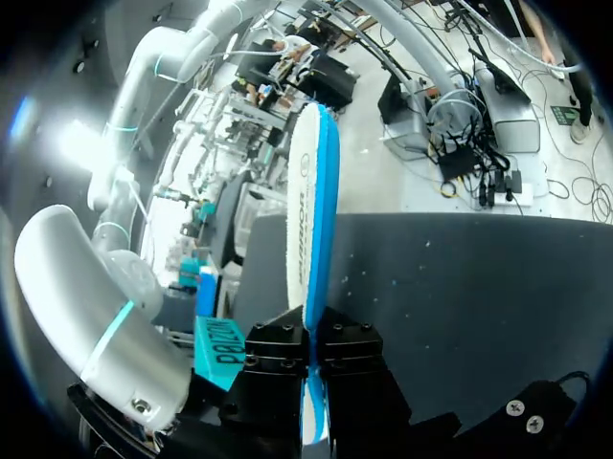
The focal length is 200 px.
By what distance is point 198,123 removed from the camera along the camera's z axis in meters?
1.31

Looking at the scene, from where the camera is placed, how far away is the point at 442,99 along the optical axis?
536 millimetres

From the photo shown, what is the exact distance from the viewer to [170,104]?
3266 millimetres

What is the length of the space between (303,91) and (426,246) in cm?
211.8

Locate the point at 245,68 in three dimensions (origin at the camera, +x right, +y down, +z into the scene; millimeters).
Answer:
(-693, -1731, 1477)

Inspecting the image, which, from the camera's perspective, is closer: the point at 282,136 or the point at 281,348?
the point at 281,348

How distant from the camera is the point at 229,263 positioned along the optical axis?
135.9 centimetres

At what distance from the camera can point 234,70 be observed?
3.37m

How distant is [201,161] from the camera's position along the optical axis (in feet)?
5.93

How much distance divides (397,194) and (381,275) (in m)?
0.99

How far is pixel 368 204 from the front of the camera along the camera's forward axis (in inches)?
51.04

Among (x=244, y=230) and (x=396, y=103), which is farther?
(x=244, y=230)

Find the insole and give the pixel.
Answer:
(311, 211)

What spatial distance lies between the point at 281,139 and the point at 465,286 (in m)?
2.44

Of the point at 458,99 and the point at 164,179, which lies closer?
the point at 458,99

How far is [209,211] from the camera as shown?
2374mm

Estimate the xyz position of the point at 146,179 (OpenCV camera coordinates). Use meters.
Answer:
(-3.850, -1.295, 3.370)

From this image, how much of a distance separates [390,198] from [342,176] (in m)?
0.57
